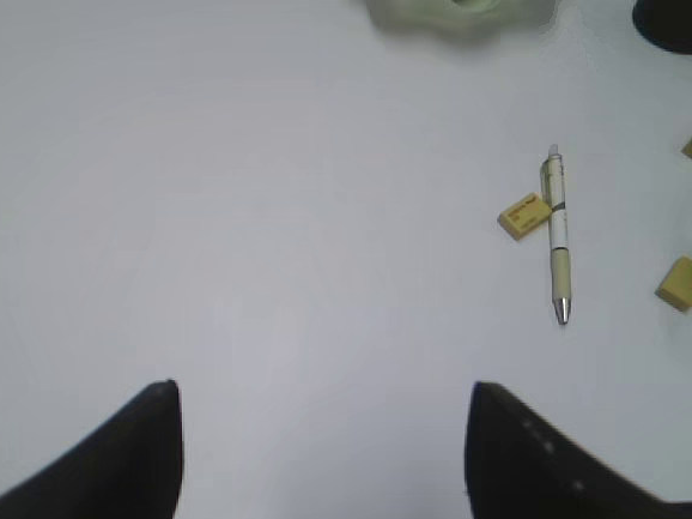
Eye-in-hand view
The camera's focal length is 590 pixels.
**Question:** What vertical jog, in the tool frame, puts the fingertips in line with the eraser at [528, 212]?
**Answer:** Down: 0.042 metres.

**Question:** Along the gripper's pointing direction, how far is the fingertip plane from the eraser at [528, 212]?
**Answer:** 0.307 metres.

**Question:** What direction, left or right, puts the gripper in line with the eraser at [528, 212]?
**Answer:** Right.

